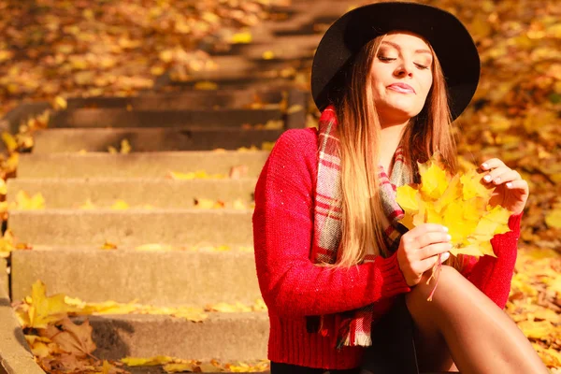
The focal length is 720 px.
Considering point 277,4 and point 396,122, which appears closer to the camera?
point 396,122

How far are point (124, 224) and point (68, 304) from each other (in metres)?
0.61

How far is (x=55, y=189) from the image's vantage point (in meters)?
4.02

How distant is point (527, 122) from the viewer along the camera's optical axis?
4.67 meters

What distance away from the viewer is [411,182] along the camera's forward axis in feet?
7.33

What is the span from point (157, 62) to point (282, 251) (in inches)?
221

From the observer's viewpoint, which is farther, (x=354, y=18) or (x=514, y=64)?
(x=514, y=64)

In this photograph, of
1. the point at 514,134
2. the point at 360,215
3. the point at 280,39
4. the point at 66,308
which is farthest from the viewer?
the point at 280,39

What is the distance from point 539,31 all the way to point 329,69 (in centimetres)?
416

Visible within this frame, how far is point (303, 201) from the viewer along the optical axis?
2.05m

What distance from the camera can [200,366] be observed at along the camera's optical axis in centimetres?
289

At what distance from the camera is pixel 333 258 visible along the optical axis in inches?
82.5

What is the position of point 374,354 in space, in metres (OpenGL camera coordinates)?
(0.26, -0.46, -1.97)

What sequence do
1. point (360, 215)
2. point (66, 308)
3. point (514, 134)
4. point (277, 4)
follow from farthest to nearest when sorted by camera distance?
point (277, 4) → point (514, 134) → point (66, 308) → point (360, 215)

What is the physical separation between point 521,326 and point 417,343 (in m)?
0.93

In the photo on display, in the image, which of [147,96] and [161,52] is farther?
[161,52]

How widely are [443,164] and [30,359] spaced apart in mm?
1446

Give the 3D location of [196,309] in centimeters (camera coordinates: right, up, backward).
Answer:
(-37, -55, -321)

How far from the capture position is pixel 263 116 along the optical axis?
503cm

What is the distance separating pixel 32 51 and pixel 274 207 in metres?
6.74

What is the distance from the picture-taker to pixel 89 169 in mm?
4363

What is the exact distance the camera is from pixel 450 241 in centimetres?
179

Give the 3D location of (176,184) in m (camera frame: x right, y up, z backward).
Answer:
(-0.57, 0.01, -3.98)
